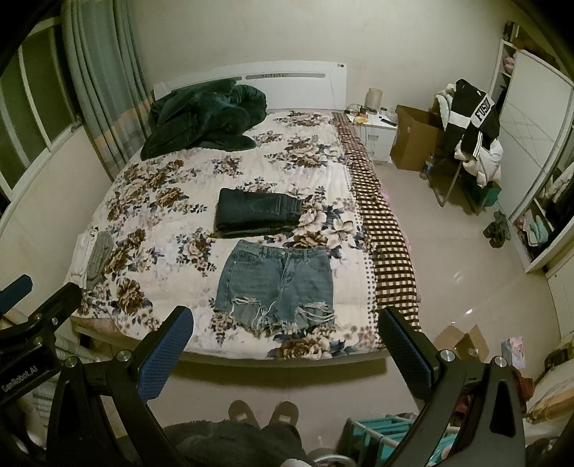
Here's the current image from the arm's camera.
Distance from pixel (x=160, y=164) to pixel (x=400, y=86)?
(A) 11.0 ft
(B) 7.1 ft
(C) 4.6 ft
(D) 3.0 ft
(B) 7.1 ft
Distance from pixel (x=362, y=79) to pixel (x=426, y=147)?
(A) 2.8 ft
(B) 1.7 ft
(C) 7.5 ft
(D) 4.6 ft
(A) 2.8 ft
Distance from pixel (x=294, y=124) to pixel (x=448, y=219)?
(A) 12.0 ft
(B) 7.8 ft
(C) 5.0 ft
(C) 5.0 ft
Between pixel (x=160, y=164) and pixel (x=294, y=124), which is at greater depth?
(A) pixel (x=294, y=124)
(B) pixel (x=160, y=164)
(A) pixel (x=294, y=124)
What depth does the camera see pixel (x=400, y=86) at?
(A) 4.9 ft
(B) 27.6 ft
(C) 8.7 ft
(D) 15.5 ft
(A) 4.9 ft
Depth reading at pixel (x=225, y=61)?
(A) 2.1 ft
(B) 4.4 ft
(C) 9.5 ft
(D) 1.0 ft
(B) 4.4 ft
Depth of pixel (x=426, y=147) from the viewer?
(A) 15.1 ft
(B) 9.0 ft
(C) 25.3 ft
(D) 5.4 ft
(D) 5.4 ft
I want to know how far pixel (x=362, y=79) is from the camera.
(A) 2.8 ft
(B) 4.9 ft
(B) 4.9 ft
